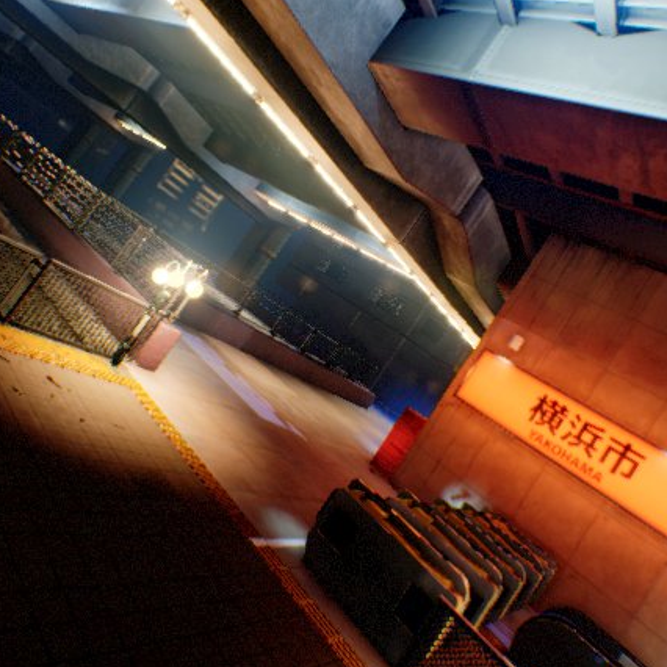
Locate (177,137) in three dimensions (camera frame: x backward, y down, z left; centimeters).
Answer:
(-3071, -1247, 982)

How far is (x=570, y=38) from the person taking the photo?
7662mm

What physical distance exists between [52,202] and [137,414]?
980 cm

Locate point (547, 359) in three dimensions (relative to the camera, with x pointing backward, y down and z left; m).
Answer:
(-13.74, 0.66, -5.86)

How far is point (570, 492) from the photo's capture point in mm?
12540

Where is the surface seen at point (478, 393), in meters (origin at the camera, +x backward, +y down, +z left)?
(-14.19, 1.63, -4.06)

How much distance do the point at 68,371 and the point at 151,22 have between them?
46.3 feet

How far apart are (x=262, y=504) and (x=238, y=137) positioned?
27.3 meters

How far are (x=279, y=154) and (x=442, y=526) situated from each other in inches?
943

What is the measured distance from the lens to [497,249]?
17.8 m

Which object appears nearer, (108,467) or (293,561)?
(108,467)

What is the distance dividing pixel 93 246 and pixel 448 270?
11984mm

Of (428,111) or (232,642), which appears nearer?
(232,642)

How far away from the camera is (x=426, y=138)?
1224cm

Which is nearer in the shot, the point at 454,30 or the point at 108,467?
the point at 108,467

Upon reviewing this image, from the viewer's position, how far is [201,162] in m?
33.4

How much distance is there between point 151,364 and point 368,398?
1887 cm

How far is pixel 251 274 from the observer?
40784 millimetres

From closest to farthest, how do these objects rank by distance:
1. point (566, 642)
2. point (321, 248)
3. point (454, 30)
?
point (566, 642) < point (454, 30) < point (321, 248)

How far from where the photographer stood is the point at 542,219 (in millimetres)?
15160

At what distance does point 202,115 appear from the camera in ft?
100

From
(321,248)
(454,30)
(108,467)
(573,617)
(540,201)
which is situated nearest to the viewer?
(108,467)

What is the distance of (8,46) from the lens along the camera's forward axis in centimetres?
4379
